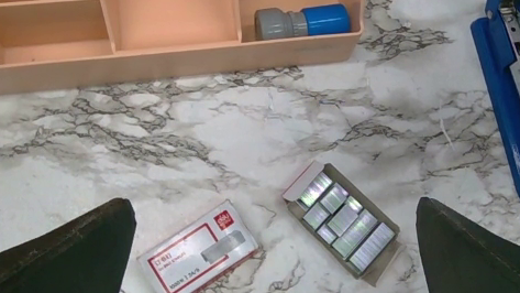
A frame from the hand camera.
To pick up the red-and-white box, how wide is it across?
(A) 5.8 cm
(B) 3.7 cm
(B)
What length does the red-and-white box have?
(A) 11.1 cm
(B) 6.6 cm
(B)
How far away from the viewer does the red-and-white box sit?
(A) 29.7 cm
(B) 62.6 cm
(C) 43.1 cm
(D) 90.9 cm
(A)
